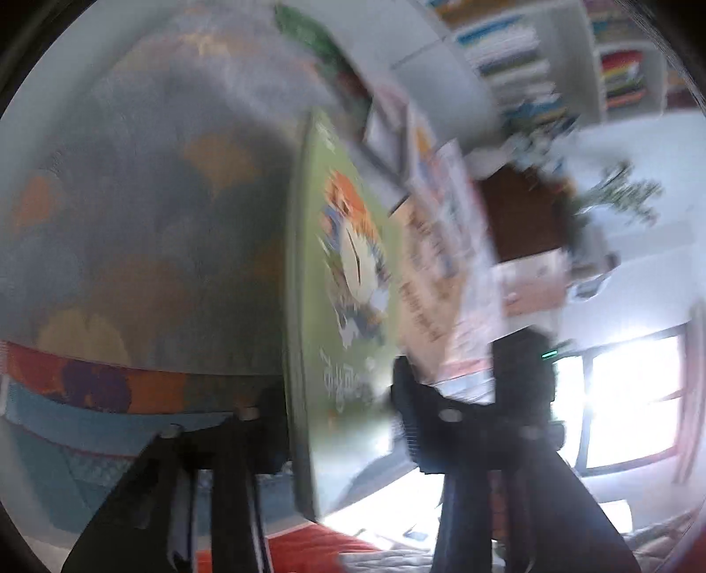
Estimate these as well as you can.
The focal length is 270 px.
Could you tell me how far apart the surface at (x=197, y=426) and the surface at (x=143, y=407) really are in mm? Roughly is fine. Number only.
30
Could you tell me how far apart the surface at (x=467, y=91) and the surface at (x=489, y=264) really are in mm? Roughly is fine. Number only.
455
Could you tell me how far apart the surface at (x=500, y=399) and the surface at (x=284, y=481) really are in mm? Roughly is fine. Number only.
159
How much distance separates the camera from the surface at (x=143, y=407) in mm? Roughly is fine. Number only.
90
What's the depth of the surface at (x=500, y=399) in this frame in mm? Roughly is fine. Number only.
169
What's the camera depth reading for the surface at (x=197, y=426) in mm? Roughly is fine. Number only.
108
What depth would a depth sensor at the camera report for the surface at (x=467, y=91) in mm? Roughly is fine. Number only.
498
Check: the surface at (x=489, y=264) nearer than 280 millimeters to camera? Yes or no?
no
